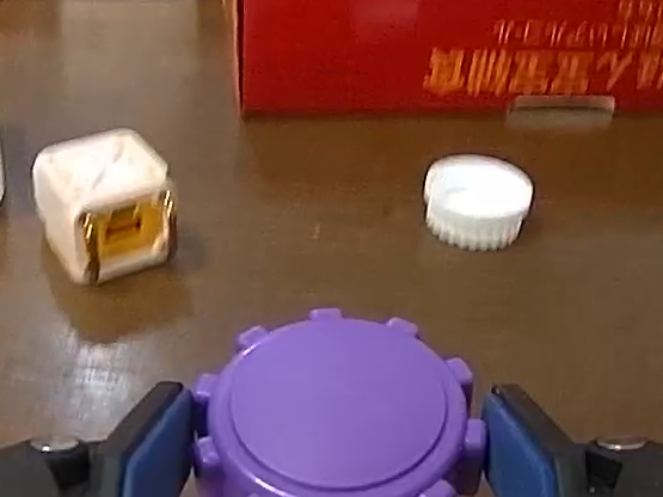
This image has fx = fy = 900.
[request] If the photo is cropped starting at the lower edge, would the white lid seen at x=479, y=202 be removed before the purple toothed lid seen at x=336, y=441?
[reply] no
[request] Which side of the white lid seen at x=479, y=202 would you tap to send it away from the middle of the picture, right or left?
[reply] left
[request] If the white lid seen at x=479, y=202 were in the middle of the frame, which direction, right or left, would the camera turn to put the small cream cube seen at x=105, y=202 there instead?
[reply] left
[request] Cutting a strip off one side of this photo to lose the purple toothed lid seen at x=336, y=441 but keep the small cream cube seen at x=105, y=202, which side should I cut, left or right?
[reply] right
